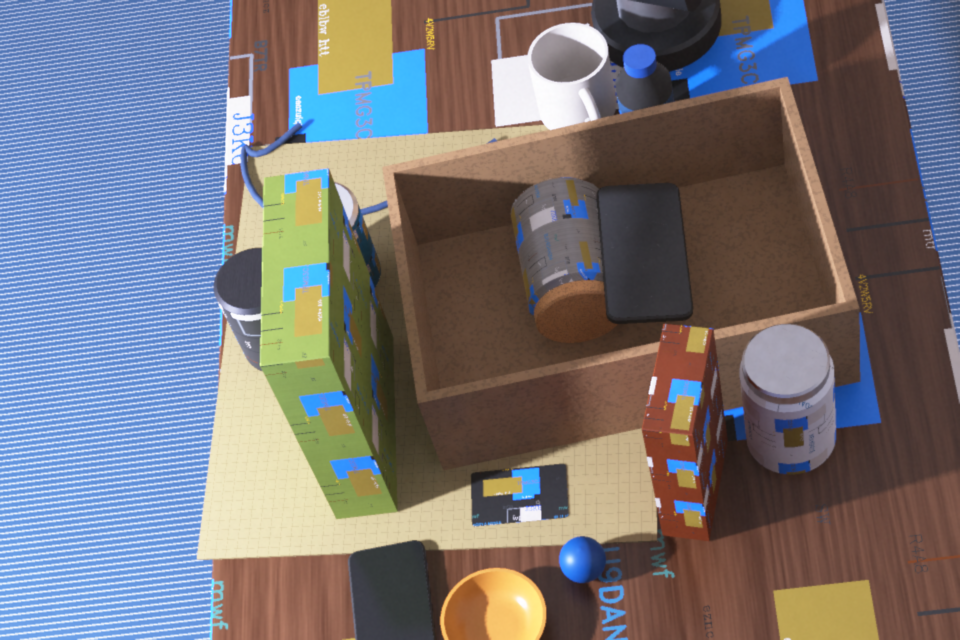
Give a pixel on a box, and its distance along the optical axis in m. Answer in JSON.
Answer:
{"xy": [685, 431], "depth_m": 1.532}

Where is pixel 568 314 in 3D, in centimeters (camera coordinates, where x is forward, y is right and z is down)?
(176.2, 8.0, -0.5)

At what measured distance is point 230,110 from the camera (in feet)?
6.70

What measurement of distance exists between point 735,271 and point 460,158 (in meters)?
0.28

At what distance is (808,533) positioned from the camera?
1.67 m

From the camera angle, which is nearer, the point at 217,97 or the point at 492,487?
the point at 492,487

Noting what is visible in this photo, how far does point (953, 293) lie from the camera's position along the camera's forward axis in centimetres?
258.7

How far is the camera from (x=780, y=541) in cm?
167.2

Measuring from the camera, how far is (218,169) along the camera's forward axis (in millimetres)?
2913

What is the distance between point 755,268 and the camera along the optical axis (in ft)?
5.97

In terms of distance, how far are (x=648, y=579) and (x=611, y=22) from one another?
1.972ft

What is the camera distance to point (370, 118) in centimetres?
200.4

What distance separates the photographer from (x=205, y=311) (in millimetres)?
2775

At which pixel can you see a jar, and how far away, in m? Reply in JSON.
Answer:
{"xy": [788, 398], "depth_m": 1.597}

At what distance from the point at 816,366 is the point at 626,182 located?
0.34m

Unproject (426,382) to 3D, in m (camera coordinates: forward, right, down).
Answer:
(1.682, -0.046, 0.054)

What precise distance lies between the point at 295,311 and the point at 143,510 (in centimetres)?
112.9

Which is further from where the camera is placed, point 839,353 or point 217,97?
point 217,97

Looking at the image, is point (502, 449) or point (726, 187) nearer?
point (502, 449)
